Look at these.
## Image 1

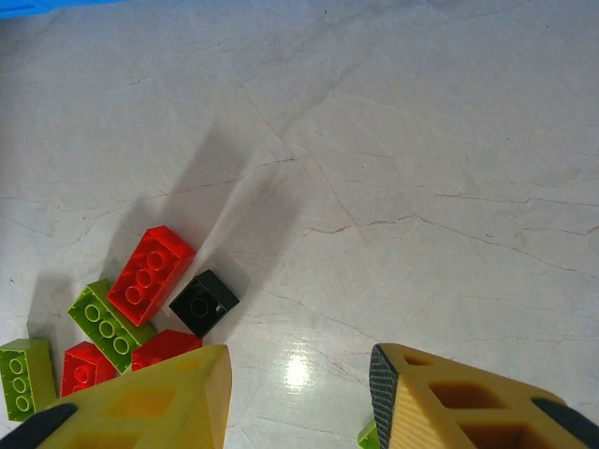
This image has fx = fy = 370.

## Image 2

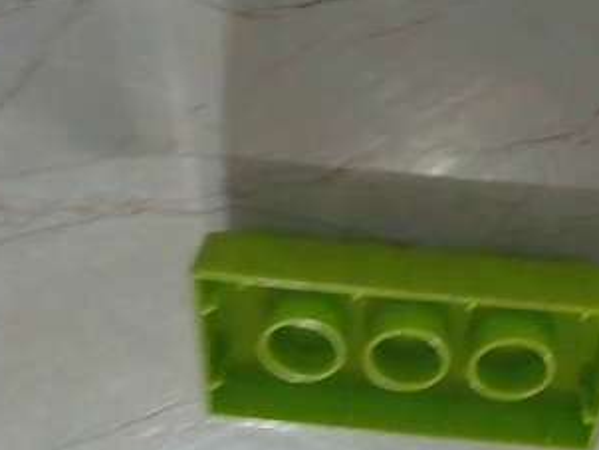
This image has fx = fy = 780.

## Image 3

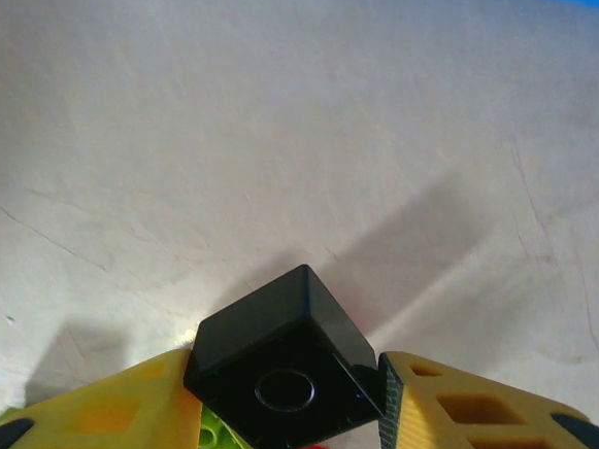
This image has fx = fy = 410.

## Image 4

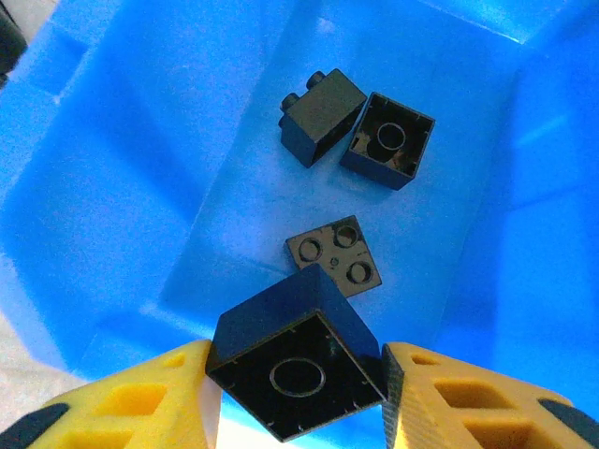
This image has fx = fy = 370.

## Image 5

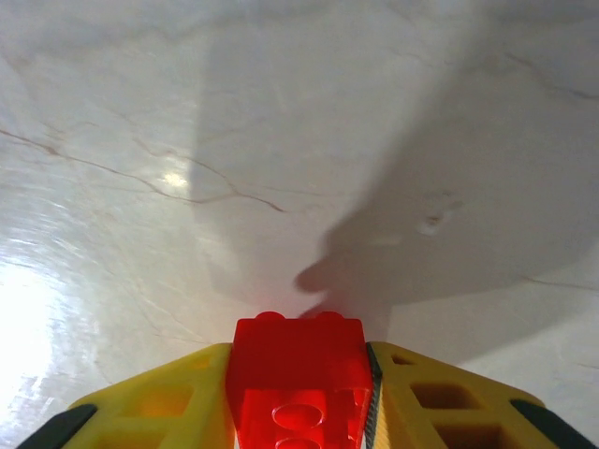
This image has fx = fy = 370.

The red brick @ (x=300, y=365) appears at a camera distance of eight centimetres.
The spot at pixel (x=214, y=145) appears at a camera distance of eight centimetres.
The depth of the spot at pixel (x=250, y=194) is nine centimetres.
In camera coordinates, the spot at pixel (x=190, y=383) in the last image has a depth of seven centimetres.
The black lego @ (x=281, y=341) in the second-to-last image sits eight centimetres from the camera.
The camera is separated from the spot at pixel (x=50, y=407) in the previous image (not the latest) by six centimetres.
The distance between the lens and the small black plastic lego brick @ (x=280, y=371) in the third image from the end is eight centimetres.
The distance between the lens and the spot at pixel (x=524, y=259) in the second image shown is twelve centimetres.
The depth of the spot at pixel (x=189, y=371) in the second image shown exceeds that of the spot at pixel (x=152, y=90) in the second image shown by three centimetres.
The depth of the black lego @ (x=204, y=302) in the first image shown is twenty-four centimetres.
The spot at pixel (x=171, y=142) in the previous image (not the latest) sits eleven centimetres from the camera.
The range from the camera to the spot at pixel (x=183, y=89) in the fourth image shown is eleven centimetres.
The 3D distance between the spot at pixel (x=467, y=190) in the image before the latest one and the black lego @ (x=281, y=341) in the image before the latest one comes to fourteen centimetres.
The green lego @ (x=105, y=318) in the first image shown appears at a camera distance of twenty-seven centimetres.
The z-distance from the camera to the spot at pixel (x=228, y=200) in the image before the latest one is seventeen centimetres.
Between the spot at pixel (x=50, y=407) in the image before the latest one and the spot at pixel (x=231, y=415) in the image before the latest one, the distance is six centimetres.
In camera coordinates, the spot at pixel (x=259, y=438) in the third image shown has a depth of nine centimetres.
